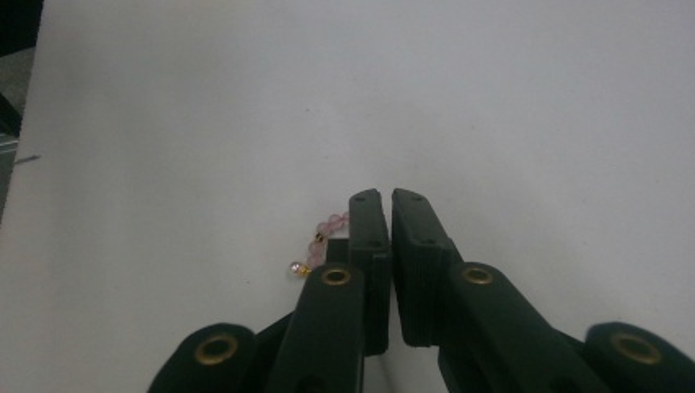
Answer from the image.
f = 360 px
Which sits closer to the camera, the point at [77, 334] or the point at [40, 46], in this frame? point at [77, 334]
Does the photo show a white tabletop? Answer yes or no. yes
